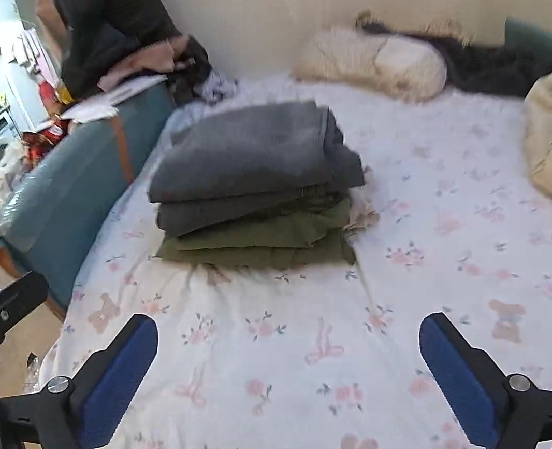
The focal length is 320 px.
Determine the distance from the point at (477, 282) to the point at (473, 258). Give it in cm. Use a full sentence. distance from the point at (477, 282) to the point at (473, 258) is roughly 4cm
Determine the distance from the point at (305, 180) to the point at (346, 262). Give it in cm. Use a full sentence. distance from the point at (305, 180) to the point at (346, 262) is roughly 14cm
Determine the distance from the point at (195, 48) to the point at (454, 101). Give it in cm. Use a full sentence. distance from the point at (195, 48) to the point at (454, 101) is roughly 92cm
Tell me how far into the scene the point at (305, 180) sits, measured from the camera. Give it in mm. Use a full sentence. The depth of the point at (305, 180) is 392mm.
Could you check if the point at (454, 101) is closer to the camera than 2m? Yes
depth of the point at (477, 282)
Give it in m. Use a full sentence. The distance from the camera to the point at (477, 282) is 0.36m.
